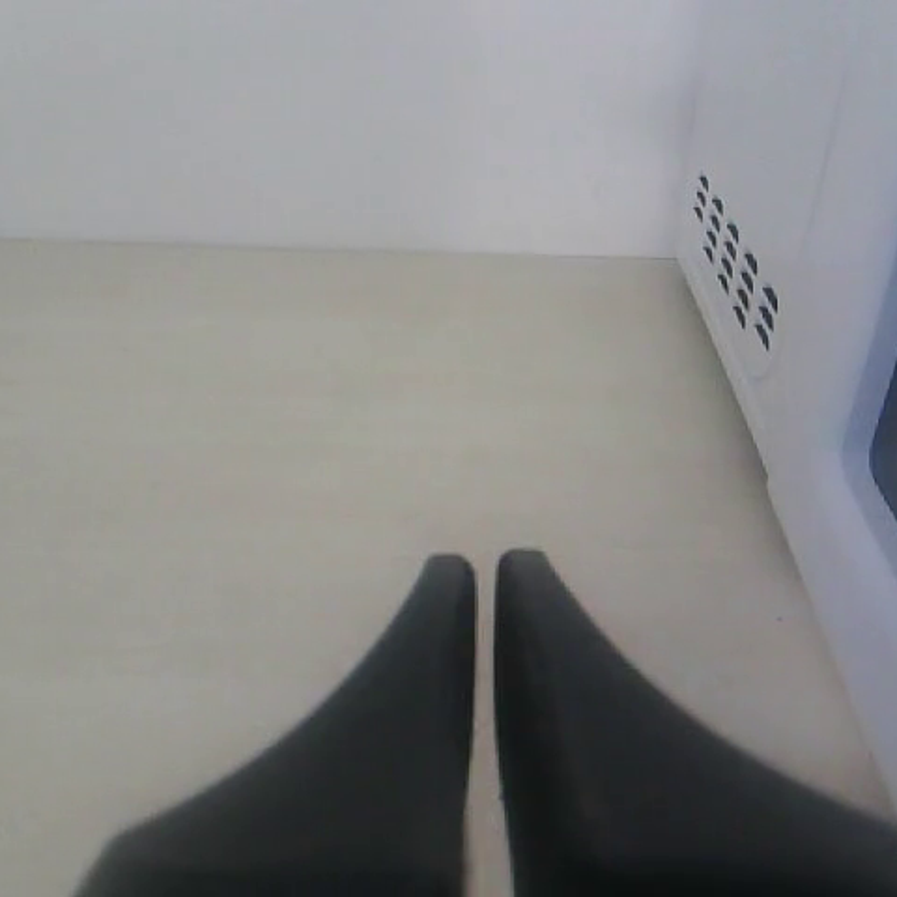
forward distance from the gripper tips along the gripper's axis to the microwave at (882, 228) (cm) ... 19.9
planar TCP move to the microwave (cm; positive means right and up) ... [+12.6, +2.1]
